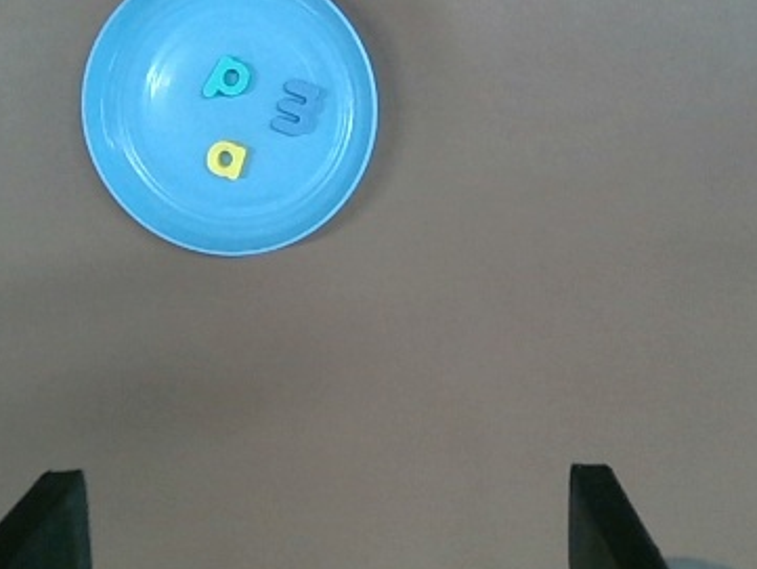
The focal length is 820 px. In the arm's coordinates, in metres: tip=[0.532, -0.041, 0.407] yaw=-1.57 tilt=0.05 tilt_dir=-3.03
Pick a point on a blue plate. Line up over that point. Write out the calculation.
Blue plate: pixel (158, 185)
Where the gripper would land: (366, 183)
Gap right in the image ≈ -0.145 m
Gap up in the image ≈ 0.003 m
Image right, in the arm's axes = (cos(yaw), sin(yaw)) = (cos(-1.57), sin(-1.57)) = (0.001, -1.000)
Image up, in the arm's axes = (-sin(yaw), cos(yaw)) = (1.000, 0.001)
Move = gap right × image right + gap up × image up = -0.145 × (0.001, -1.000) + 0.003 × (1.000, 0.001) = (0.003, 0.145) m
Goal = tip + move = (0.532, -0.041) + (0.003, 0.145) = (0.535, 0.104) m
Length of the move = √(0.003² + 0.145²) = 0.145 m
Lined up before the move (within 0.02 m)? 0.145 ≥ 0.02, so no
